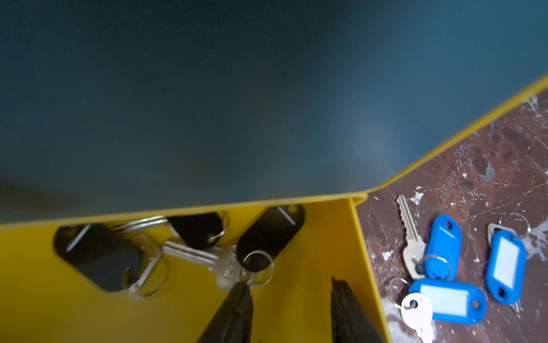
[INFO] pixel <499, 202> distance from viewpoint (metres): 0.169
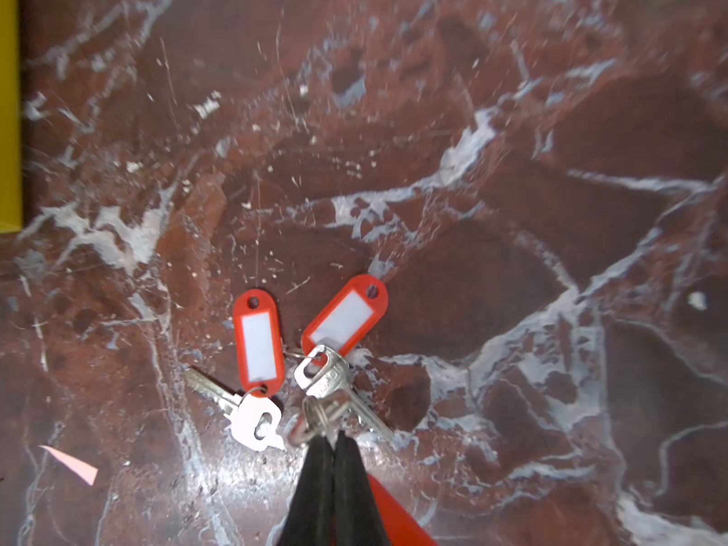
[INFO] pixel <548, 213> distance from viewpoint (metres): 0.152
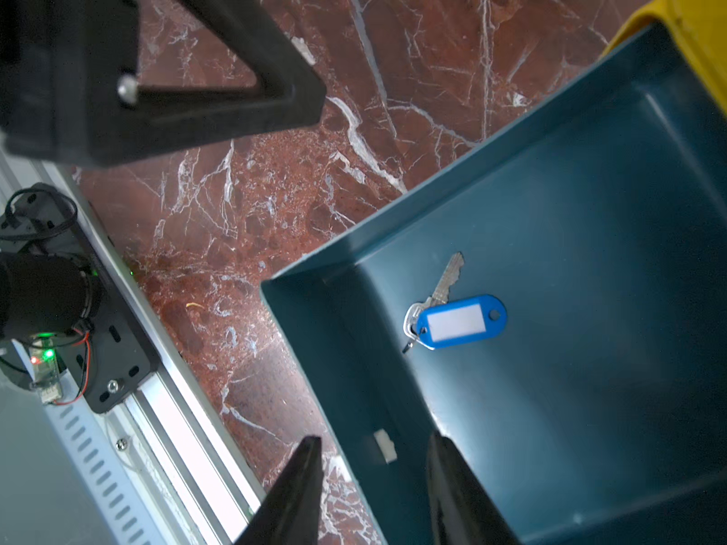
[INFO] pixel <701, 138> distance from viewpoint (metres): 0.133
